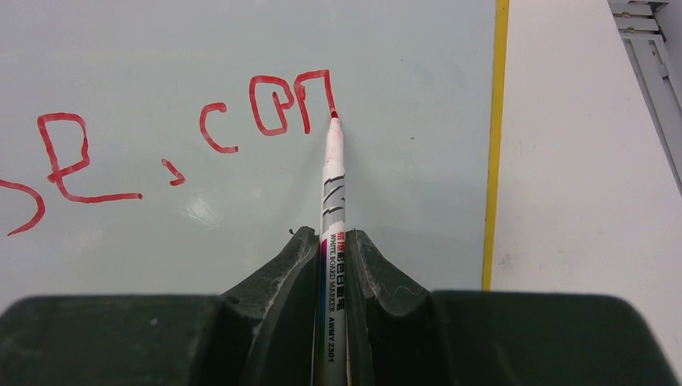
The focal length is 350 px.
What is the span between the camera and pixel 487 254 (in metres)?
0.22

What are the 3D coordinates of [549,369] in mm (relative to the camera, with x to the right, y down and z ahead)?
(17, 14, 28)

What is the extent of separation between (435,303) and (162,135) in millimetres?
160

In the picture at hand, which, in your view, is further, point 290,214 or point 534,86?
point 534,86

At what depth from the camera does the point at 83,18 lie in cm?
13.6

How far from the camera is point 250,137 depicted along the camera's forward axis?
16.6cm

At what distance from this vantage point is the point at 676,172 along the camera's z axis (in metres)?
0.36

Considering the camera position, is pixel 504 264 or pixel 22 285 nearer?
pixel 22 285

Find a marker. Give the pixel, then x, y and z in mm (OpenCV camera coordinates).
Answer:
(331, 181), at (-3, -5, 142)

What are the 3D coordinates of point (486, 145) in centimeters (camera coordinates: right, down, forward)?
(8.0, -2.5, 18.8)

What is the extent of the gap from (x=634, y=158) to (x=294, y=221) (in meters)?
0.37

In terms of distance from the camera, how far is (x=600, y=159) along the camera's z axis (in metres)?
0.35

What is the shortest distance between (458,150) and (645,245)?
260mm

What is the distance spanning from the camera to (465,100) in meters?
0.18

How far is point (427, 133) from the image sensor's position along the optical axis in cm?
18.0

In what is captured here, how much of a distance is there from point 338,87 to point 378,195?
0.06 m

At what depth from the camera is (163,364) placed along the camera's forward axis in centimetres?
2.8

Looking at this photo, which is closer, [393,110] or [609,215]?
[393,110]
